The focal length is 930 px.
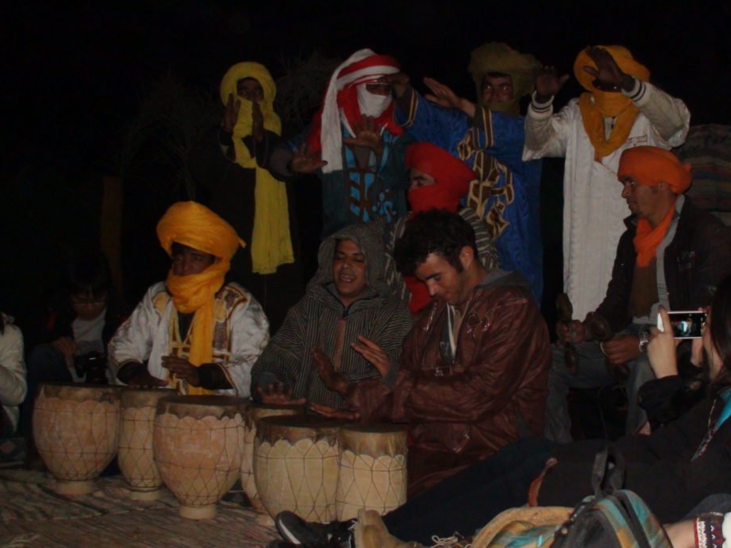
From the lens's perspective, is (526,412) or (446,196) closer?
(526,412)

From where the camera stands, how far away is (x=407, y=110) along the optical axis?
16.8ft

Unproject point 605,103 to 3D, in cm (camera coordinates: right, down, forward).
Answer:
(123, -87, 477)

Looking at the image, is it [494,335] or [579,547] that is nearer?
[579,547]

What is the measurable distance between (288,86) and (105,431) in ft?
15.4

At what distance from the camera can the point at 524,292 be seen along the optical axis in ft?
12.2

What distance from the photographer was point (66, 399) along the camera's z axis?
4332 millimetres

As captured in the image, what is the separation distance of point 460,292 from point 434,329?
0.23m

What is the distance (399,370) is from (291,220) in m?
2.17

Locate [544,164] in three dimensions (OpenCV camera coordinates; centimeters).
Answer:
(111, -68, 578)

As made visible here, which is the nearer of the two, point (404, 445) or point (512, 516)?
point (512, 516)

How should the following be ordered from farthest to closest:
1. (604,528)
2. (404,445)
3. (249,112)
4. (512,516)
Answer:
(249,112), (404,445), (512,516), (604,528)

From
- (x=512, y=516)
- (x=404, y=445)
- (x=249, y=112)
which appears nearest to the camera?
(x=512, y=516)

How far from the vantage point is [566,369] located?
4.49m

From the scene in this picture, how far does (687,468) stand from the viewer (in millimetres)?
2407

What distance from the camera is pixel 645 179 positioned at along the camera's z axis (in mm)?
4332

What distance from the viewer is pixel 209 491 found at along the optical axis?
13.2 ft

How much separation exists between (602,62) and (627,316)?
4.05 feet

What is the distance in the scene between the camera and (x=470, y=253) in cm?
381

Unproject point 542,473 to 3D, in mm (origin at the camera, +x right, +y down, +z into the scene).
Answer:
(526, 594, 2781)

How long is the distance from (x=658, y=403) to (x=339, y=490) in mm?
1239

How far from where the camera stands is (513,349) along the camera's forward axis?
11.8 feet

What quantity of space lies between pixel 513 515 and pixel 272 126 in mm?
3839
